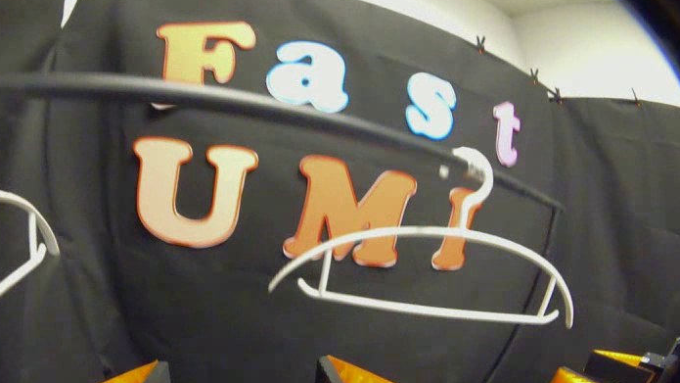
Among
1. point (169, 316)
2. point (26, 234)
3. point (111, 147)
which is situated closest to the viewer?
point (26, 234)

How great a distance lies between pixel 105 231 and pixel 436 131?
113.6cm

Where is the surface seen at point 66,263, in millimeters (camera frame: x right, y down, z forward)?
(-776, 224, 619)

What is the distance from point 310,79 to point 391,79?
0.908 feet

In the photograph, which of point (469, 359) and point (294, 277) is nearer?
point (294, 277)

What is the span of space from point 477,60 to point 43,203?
1634mm

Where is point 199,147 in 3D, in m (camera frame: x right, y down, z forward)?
(-0.365, -0.141, 0.761)

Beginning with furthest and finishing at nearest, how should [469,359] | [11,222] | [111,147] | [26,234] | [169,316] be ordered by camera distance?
[469,359] > [169,316] > [111,147] > [26,234] > [11,222]

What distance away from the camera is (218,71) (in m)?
0.769

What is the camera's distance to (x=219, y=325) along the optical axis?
83.1cm

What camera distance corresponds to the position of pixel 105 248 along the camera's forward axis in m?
0.741

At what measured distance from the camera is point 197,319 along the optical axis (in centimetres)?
80.9

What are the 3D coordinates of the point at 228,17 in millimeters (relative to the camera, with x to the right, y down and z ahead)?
(-283, -621, 780)

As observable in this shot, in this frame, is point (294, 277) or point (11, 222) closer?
point (11, 222)

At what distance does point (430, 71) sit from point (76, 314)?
4.961 ft

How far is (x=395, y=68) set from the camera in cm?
97.2

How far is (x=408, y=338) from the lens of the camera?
105.3 cm

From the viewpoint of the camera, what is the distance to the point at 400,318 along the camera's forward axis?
3.360ft

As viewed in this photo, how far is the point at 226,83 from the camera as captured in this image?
0.784 m

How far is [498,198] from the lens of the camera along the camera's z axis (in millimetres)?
1156

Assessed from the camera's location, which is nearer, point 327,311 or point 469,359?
point 327,311

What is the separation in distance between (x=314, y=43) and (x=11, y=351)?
1.330 metres

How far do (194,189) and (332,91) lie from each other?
0.516 m
